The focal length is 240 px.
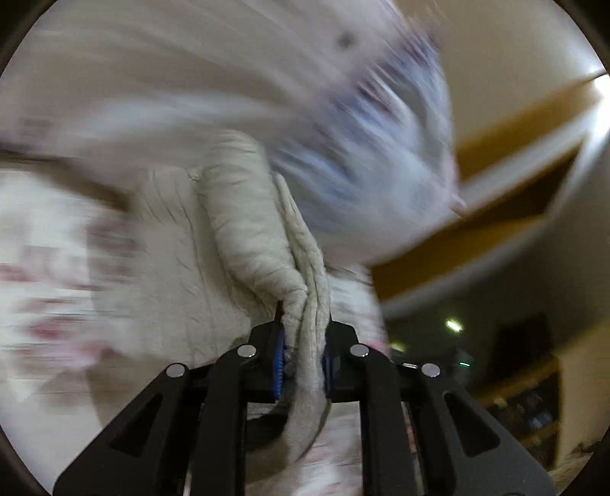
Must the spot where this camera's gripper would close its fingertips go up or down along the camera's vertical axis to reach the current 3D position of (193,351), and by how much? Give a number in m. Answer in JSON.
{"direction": "down", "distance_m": 0.025}

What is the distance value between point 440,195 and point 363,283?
1.296 feet

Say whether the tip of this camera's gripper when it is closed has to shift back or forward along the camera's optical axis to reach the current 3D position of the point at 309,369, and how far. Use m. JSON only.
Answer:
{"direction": "back", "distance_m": 0.050}

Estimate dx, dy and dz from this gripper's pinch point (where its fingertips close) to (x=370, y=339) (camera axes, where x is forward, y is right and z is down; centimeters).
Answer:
(42.5, 16.3, 19.0)

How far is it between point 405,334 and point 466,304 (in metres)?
1.021

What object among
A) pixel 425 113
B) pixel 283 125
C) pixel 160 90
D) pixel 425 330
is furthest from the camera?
pixel 425 330

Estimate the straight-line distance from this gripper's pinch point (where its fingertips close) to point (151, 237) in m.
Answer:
0.113

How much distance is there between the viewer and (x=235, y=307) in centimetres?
14.6

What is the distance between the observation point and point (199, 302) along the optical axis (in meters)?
0.133

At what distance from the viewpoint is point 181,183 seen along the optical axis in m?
0.155

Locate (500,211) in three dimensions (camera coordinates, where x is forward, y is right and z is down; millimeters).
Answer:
(1389, 1560, -320)

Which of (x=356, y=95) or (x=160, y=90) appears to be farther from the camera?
(x=356, y=95)

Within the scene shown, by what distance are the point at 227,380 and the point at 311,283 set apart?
0.057 m

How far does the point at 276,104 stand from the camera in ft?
0.548

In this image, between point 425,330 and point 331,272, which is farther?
point 425,330

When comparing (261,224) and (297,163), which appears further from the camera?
(297,163)

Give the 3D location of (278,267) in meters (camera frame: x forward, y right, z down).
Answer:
(0.111, -0.013, 0.008)

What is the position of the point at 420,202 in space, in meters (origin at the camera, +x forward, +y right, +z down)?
(0.362, 0.196, -0.084)

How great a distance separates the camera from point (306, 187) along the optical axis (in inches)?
10.98

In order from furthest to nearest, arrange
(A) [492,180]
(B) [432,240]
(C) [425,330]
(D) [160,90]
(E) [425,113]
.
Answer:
(C) [425,330], (B) [432,240], (A) [492,180], (E) [425,113], (D) [160,90]

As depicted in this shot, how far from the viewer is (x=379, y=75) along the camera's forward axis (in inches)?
7.28

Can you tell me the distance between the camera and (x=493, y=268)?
2.555 m

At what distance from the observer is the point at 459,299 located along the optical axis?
276.3 centimetres

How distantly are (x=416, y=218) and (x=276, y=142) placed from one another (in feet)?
0.971

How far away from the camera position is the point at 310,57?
140 mm

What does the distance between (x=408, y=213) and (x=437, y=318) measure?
10.265 ft

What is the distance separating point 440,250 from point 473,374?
2.332 metres
